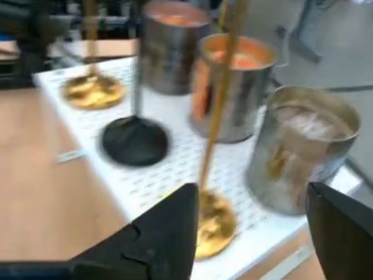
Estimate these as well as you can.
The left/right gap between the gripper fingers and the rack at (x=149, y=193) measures 6.9 cm left.
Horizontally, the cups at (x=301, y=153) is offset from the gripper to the right.
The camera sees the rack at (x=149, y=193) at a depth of 27.3 cm.
